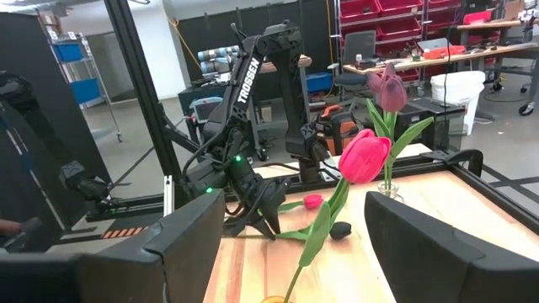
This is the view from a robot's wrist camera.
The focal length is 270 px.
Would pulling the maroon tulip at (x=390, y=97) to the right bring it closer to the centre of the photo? no
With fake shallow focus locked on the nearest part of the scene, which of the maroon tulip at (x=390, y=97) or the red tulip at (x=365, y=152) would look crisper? the red tulip
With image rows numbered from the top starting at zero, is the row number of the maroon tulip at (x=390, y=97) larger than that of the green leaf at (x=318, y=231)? no
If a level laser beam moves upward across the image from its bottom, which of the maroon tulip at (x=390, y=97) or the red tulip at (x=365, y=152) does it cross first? the red tulip
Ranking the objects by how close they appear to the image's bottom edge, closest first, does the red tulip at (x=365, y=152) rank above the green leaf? no
